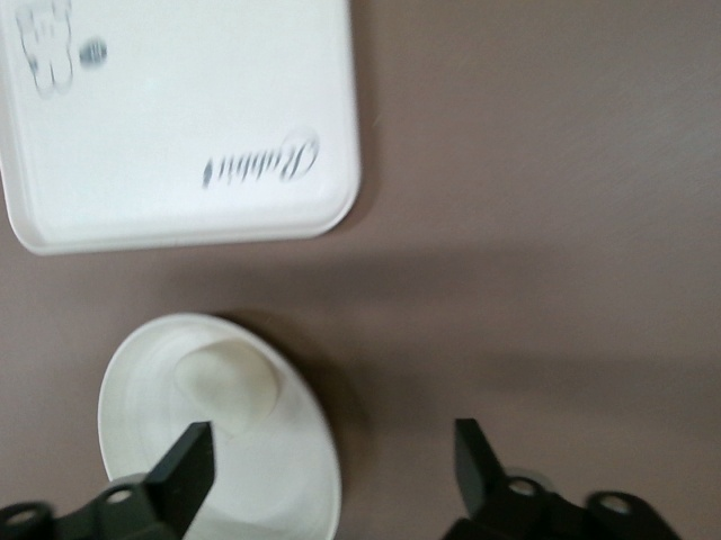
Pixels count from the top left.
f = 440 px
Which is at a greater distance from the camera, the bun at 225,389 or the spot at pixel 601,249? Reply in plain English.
The bun at 225,389 is further.
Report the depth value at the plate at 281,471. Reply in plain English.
Looks like 29.5 cm.
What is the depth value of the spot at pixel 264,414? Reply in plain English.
Roughly 29.2 cm from the viewpoint.
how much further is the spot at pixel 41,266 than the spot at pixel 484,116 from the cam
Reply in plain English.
Roughly 13.3 cm farther from the camera.
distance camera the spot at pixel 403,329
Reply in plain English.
It's roughly 25.6 cm from the lens.
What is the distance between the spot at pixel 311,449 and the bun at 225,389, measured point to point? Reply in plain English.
It's about 7.1 cm.
